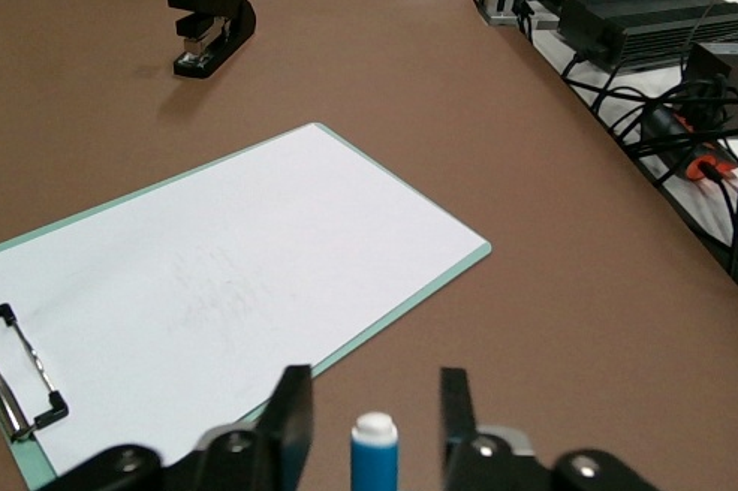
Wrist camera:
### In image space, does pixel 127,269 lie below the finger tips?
No.

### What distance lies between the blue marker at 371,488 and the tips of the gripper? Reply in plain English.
The straight-line distance between the gripper tips and the blue marker at 371,488 is 0.028 m.

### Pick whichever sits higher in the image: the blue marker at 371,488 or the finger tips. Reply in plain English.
In the image, the finger tips appear higher than the blue marker at 371,488.

